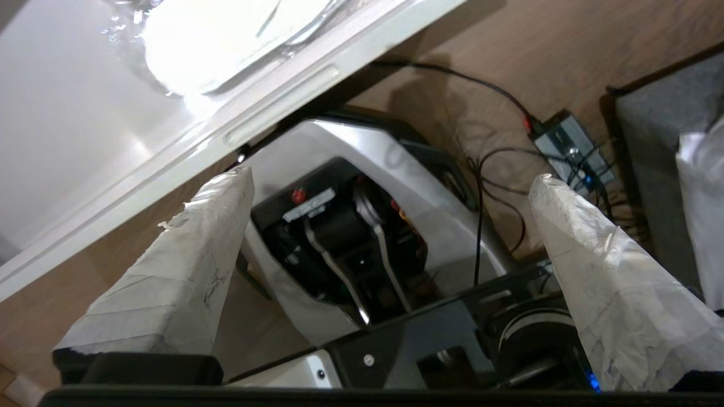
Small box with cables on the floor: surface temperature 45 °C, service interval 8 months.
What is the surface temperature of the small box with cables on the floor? 45 °C
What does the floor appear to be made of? The floor appears to be made of wood or a wood-look laminate.
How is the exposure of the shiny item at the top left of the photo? It is overexposed, with much of it washed out to bright white.
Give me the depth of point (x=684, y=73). 640 millimeters
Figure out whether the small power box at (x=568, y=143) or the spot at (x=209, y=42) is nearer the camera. the spot at (x=209, y=42)
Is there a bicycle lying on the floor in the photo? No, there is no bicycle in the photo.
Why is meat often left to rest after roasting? Resting lets the juices settle back through the meat so that less is lost when it is cut.
